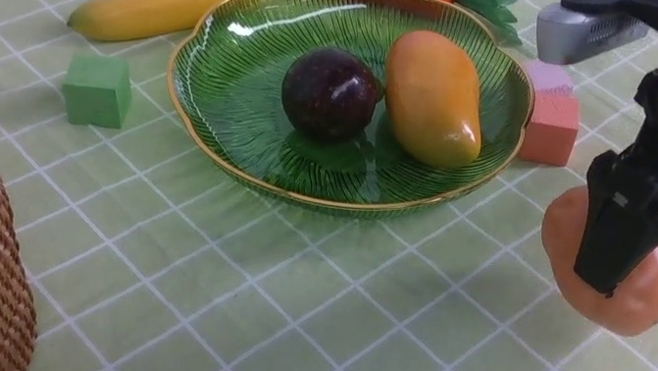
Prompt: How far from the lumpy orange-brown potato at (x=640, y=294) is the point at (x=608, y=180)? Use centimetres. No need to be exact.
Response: ~7 cm

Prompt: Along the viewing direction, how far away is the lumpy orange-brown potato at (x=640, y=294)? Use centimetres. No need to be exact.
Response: ~44 cm

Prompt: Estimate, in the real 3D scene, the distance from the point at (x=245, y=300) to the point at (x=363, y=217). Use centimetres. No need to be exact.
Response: ~9 cm

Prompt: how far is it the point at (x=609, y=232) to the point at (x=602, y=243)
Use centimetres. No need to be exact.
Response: ~1 cm

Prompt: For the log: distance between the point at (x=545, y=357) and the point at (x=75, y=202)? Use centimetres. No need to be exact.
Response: ~29 cm

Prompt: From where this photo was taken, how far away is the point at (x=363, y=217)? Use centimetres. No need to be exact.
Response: ~53 cm

